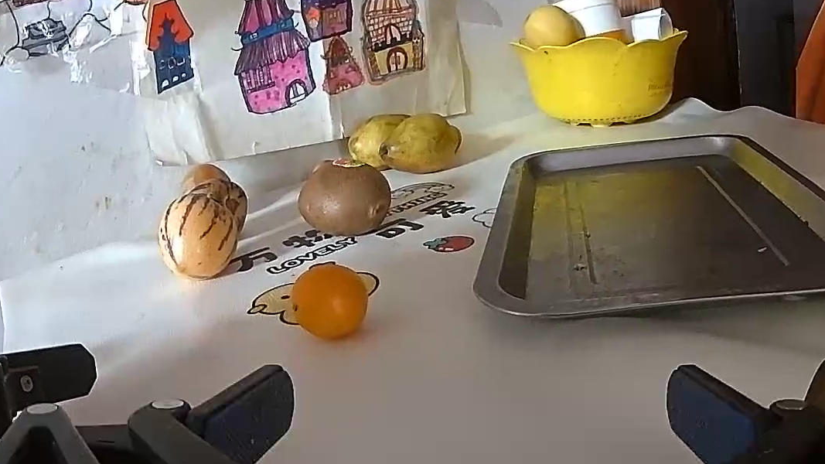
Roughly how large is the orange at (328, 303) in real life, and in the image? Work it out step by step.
True size ≈ 3.4 cm
Endpoints: (317, 337), (341, 265)
Apparent size = √((341 − 317)² + (337 − 265)²) = 76 px
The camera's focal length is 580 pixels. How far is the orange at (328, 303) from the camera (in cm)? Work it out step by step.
Distance from the camera = focal length × true size / apparent size = 580 × 3.4 / 76 = 25.9 cm
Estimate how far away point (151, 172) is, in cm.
45.5
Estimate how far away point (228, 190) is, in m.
0.40
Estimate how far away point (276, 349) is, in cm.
25.3
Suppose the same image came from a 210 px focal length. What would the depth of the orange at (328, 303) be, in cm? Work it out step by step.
Distance from the camera = focal length × true size / apparent size = 210 × 3.4 / 76 = 9.4 cm
